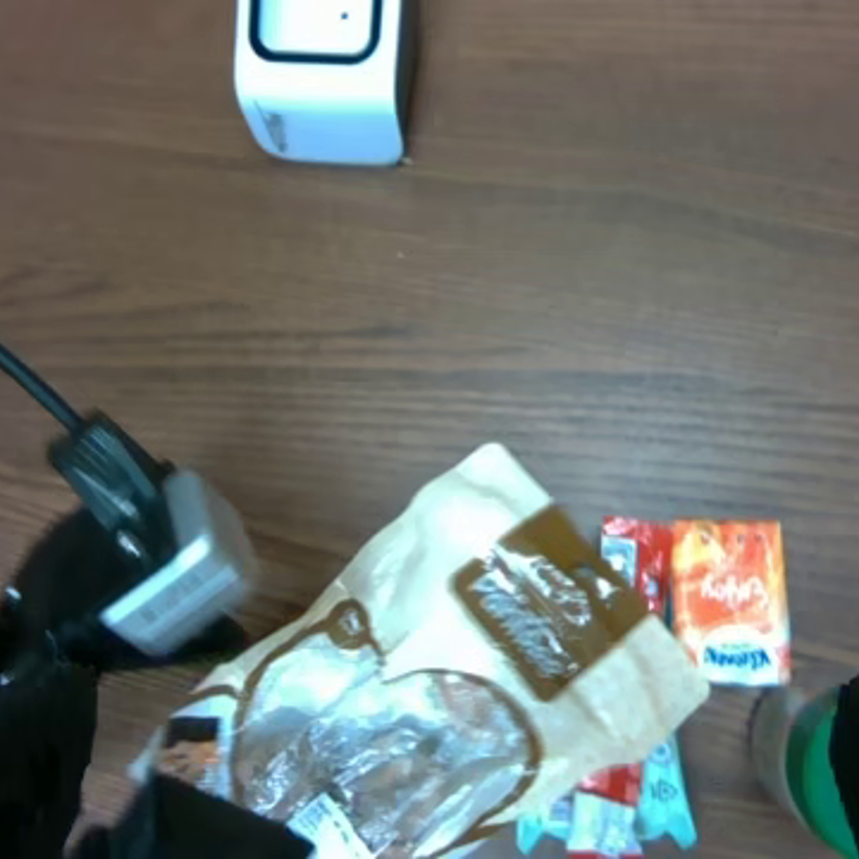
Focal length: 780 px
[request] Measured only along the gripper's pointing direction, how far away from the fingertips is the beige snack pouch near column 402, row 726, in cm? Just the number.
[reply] 19.5
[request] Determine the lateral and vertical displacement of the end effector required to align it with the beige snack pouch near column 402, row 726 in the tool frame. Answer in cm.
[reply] 3.1 to the left, then 20.3 down
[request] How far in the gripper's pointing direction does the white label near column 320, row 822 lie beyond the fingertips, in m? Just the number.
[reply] 0.174
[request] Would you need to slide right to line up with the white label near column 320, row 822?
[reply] no
